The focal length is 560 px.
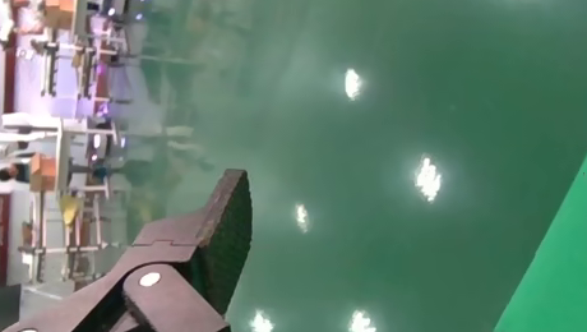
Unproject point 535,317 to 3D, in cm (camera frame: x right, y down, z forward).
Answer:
(16.3, 10.3, 35.4)

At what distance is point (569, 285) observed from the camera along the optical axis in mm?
330

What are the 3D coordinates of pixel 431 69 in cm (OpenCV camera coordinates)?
(13.9, -9.7, 54.2)

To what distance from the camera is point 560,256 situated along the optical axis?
0.336 metres

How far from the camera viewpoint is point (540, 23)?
0.402 meters

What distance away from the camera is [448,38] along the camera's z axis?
0.518m

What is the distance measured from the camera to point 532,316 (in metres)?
0.357

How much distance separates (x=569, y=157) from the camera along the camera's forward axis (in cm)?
37.5

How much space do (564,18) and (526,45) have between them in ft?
0.137

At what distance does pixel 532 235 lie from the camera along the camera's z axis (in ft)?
1.337

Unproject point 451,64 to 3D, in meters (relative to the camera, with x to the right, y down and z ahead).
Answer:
(0.150, -0.097, 0.513)

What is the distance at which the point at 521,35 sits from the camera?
42.2 cm

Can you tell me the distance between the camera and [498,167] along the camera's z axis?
0.444 meters
